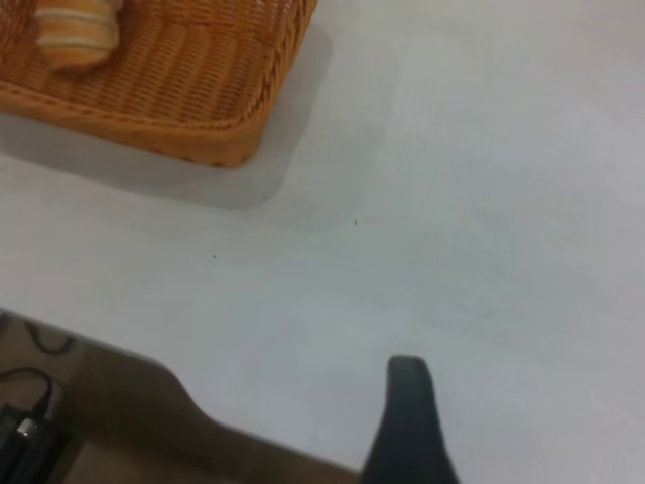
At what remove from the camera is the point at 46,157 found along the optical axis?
489 millimetres

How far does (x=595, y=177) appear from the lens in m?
0.488

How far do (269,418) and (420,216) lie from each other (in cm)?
18.8

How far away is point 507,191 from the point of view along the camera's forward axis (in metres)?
0.482

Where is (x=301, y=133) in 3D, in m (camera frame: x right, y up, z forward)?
(-0.013, 0.093, 0.502)

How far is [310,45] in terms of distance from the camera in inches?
21.28

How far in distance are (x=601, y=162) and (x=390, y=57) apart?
195mm

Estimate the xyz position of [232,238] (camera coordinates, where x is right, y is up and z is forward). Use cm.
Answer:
(-6.4, 0.6, 46.1)

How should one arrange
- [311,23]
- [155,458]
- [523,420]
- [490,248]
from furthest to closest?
[155,458] > [311,23] > [490,248] > [523,420]

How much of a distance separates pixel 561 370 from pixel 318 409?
0.168 meters

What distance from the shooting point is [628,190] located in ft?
1.588

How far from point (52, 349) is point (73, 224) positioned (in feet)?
3.094

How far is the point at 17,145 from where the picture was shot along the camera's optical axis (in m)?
0.493

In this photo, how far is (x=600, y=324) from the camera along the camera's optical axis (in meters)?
0.438

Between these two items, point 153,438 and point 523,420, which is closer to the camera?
point 523,420

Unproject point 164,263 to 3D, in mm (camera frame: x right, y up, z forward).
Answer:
(-112, -13, 452)

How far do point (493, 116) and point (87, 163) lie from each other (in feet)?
1.087

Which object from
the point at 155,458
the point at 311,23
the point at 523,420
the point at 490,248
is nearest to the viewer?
the point at 523,420

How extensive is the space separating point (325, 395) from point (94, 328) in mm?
167

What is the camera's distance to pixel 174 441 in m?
1.211

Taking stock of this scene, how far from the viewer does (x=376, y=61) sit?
535mm

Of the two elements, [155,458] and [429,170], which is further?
[155,458]

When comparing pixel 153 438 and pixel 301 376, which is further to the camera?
pixel 153 438
